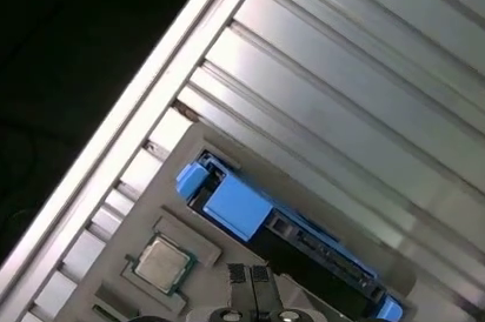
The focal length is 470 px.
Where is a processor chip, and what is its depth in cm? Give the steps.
Location: (163, 263)
Edge pixels: (144, 251), (183, 278)
Apparent size = √((183 − 144)² + (278 − 251)²) = 47 px
True size ≈ 3.6 cm
Depth = focal length × true size ÷ apparent size = 470 × 3.6 ÷ 47 = 36.0 cm
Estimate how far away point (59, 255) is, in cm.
37.1
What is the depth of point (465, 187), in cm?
37.7
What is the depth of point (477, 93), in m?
0.380
